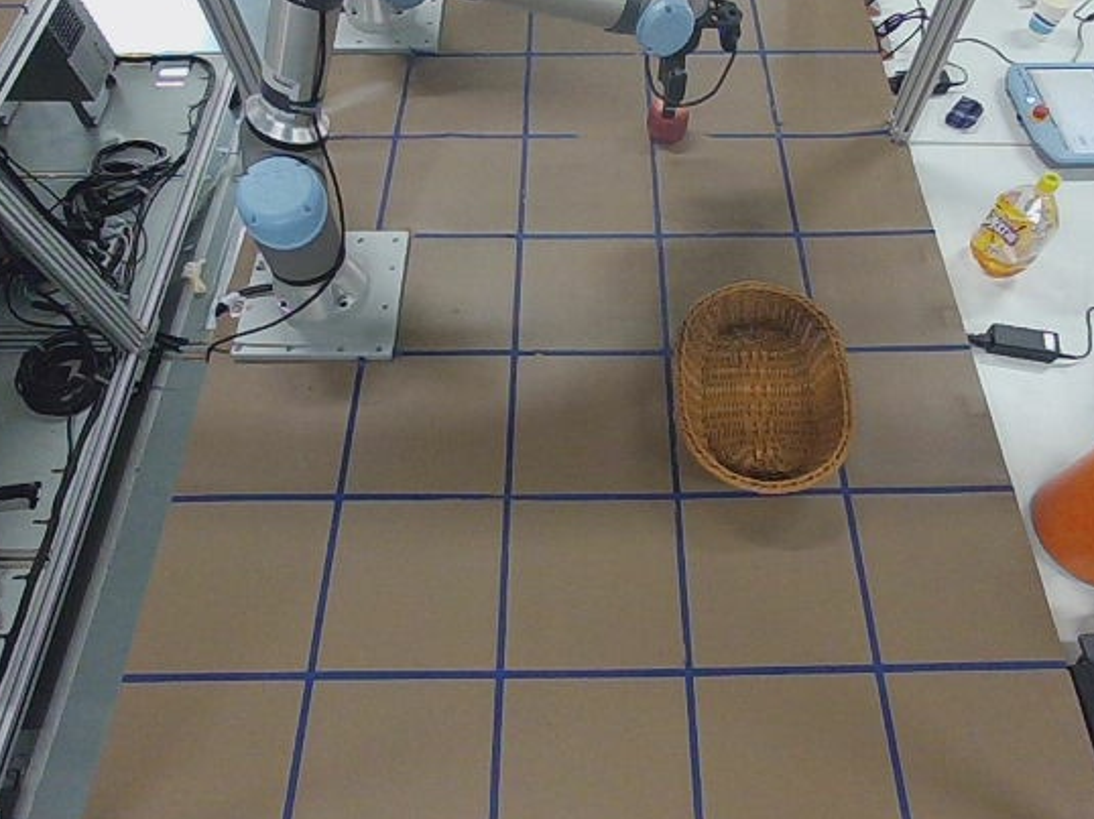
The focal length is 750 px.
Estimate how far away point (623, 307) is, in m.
1.223
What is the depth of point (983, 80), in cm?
160.9
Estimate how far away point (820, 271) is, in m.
1.256
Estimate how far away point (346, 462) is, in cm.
108.9
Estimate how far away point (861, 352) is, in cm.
117.7
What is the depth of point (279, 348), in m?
1.177
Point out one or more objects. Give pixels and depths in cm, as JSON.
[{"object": "dark checkered pouch", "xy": [964, 112], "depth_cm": 152.0}, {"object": "paper cup", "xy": [1044, 19], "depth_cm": 164.6}, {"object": "orange juice bottle", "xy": [1017, 228], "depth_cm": 126.0}, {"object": "black power adapter", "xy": [1034, 342], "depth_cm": 125.5}]
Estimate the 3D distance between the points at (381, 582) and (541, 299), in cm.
50.7
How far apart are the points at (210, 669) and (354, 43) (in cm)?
121.3
